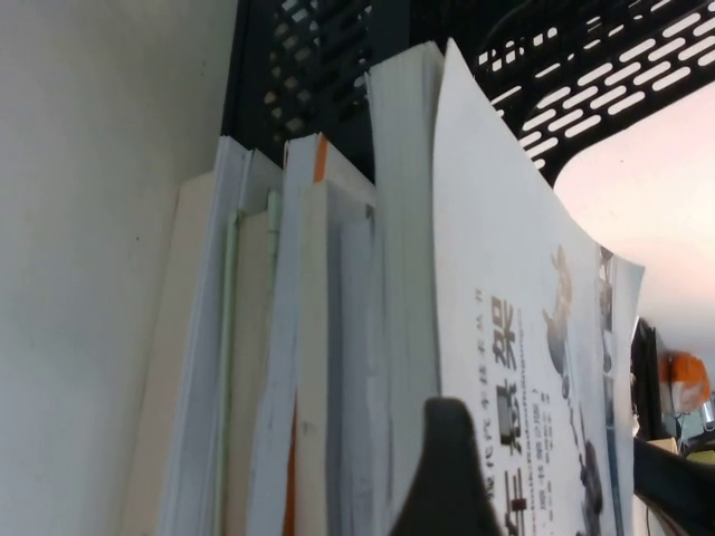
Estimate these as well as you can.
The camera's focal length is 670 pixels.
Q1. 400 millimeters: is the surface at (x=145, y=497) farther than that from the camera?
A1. Nope

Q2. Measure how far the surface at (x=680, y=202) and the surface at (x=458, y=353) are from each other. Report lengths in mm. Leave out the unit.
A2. 773

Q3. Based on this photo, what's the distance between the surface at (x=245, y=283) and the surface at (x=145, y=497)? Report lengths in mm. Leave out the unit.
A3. 86

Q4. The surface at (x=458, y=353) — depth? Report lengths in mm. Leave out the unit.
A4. 202

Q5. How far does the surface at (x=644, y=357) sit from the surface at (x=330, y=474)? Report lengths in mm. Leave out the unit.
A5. 1338

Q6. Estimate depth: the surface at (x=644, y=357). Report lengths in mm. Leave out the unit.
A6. 1402

